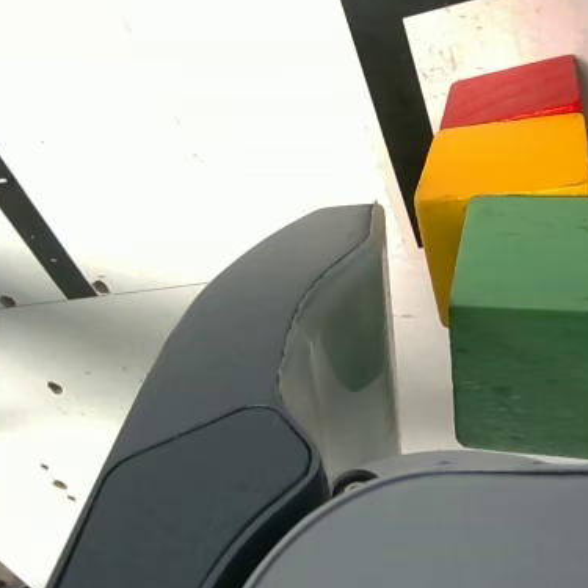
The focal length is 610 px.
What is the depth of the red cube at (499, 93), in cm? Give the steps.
True size ≈ 4.0 cm
Opposite edges: (446, 100), (578, 83)
Size in the image = √((578 − 446)² + (100 − 83)²) = 133 px
Depth = focal length × true size ÷ size in the image = 610 × 4.0 ÷ 133 = 18.3 cm
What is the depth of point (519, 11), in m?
0.188
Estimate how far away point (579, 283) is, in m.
0.108
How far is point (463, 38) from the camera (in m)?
0.196
